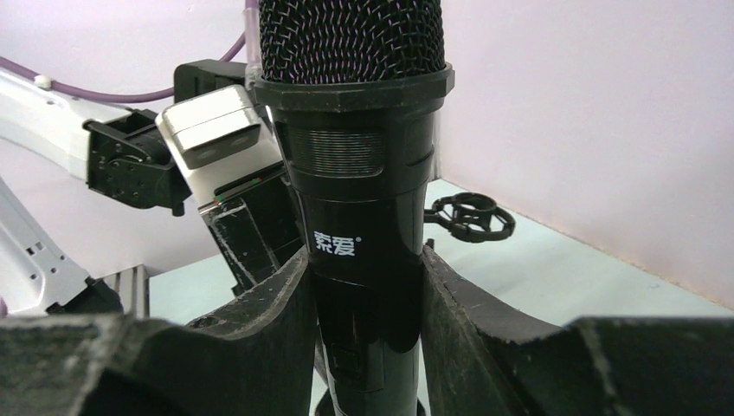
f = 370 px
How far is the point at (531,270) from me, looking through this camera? ~0.611 m
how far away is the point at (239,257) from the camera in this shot ~0.216 m
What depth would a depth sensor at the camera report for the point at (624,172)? ~0.583 m
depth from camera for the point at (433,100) ~0.086 m
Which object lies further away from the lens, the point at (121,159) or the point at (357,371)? the point at (121,159)
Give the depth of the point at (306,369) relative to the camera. ~0.098 m
